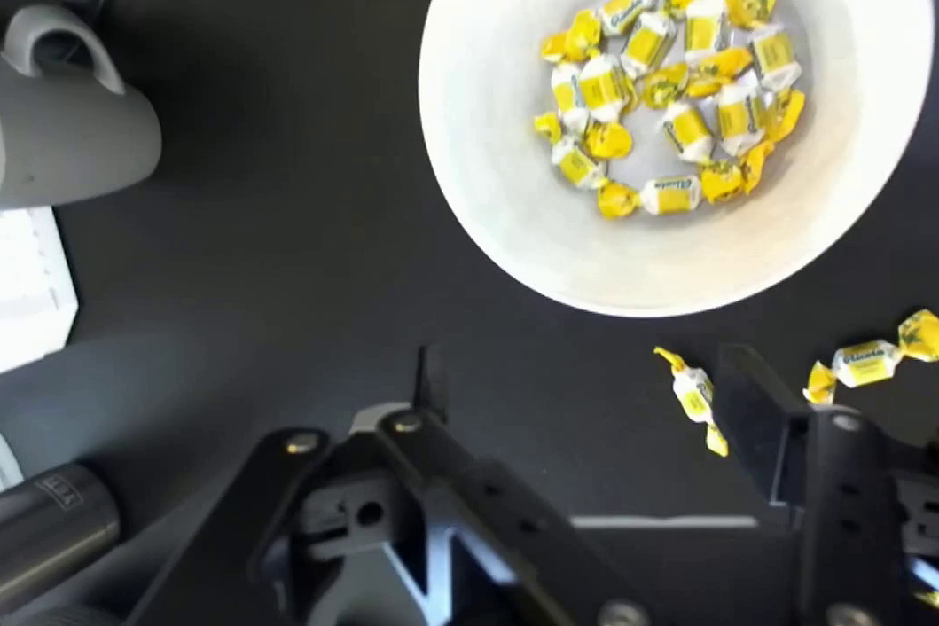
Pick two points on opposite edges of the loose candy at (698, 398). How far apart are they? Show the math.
Physical size ~ 5.3 cm
Endpoints: (676, 353), (727, 456)
Apparent size = sqrt((727 - 676)**2 + (456 - 353)**2) = 115 px
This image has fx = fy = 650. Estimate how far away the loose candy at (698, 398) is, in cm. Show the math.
Distance from the camera = focal length * physical size / apparent size = 650 * 5.3 / 115 = 30.0 cm
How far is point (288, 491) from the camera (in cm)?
10.0
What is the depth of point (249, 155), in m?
0.390
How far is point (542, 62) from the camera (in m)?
0.280
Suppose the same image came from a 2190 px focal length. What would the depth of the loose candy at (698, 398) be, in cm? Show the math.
Distance from the camera = focal length * physical size / apparent size = 2190 * 5.3 / 115 = 100.9 cm
